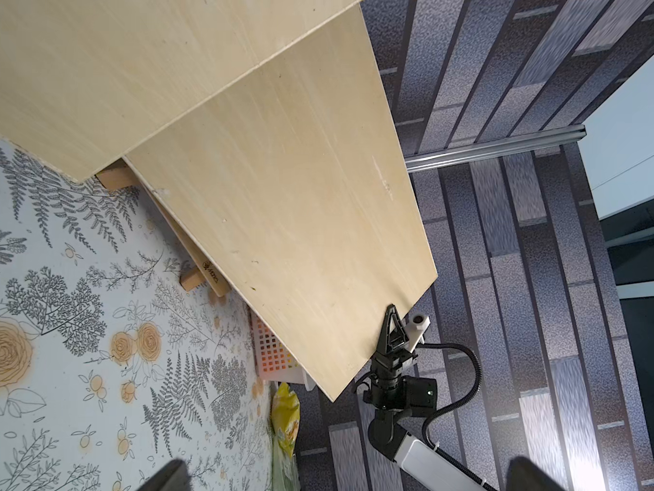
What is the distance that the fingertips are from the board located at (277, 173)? 13.0 inches
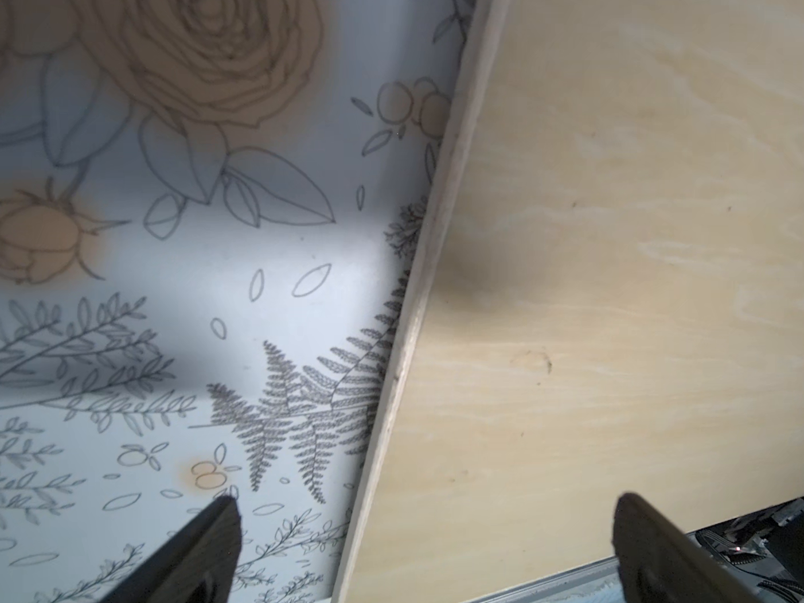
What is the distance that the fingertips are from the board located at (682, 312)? 4.7 inches
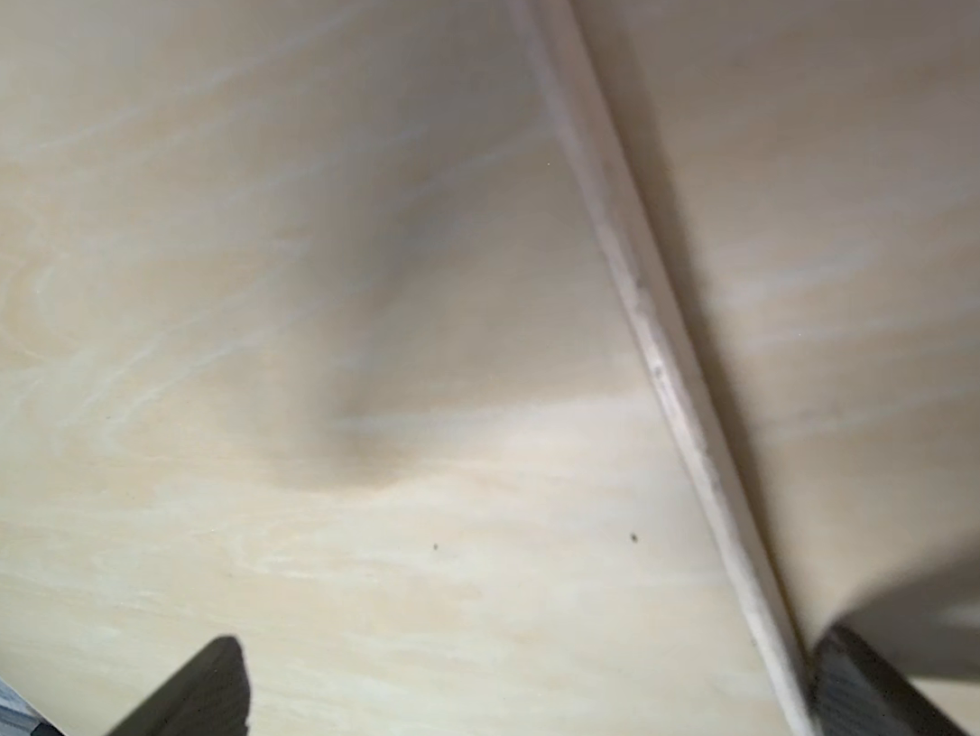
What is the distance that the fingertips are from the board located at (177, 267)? 3.3 inches
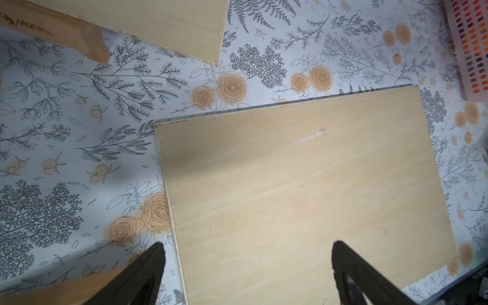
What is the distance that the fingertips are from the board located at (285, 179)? 6.1 inches
